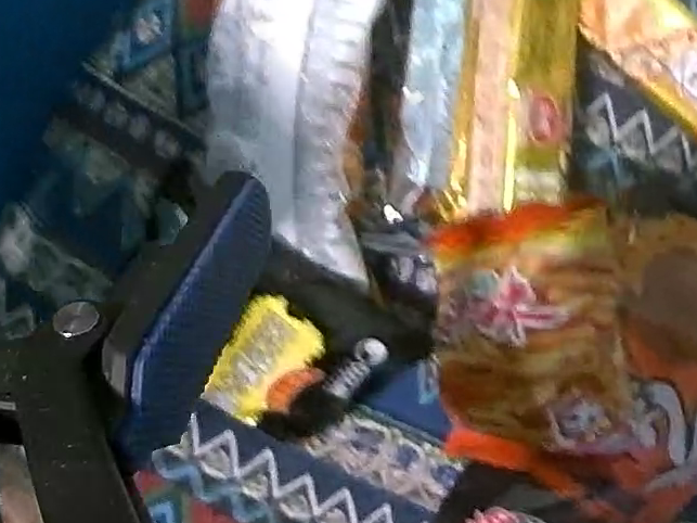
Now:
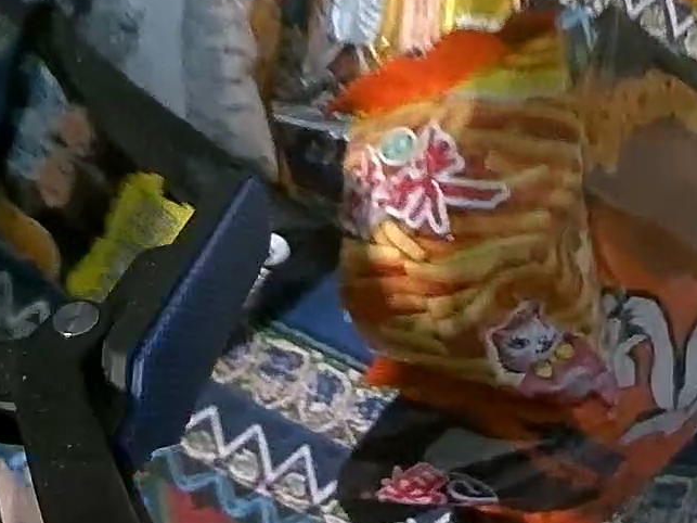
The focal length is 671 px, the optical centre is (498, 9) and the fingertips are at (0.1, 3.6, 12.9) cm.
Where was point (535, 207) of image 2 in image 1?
[584, 323]
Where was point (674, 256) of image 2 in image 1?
[686, 351]
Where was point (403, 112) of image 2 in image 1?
[484, 255]
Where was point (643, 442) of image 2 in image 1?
[662, 490]
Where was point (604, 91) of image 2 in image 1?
[632, 230]
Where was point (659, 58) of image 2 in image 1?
[675, 199]
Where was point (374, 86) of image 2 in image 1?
[458, 232]
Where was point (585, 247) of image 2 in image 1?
[619, 348]
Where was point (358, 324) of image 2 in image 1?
[448, 409]
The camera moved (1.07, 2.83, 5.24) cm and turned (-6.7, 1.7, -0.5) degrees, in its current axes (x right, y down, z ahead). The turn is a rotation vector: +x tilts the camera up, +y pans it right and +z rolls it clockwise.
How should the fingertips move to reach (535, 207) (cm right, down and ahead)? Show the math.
Same point in image 1: (584, 323)
Lens distortion: too large to triangulate
Estimated depth ≈ 12.8 cm
Right of the camera = (x - centre x) × depth / focal length = (535 - 498) × 12.8 / 671 = 0.7 cm
Down from the camera = (y - centre y) × depth / focal length = (207 - 9) × 12.8 / 671 = 3.8 cm
From the fingertips = (right, down, depth) - fingertips = (0.7, 3.8, 12.8) - (0.1, 3.6, 12.9) = (0.6, 0.2, -0.1) cm
Is that point where the fingertips would close? yes
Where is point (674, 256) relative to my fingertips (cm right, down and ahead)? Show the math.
Same point in image 1: (686, 351)
Lens distortion: too large to triangulate
Estimated depth ≈ 15.9 cm
Right of the camera ≈ 4.5 cm
Down from the camera ≈ 6.3 cm
From the fingertips = (right, down, depth) - fingertips = (4.5, 6.3, 15.9) - (0.1, 3.6, 12.9) = (4.4, 2.7, 3.0) cm
Is that point where the fingertips would close? no
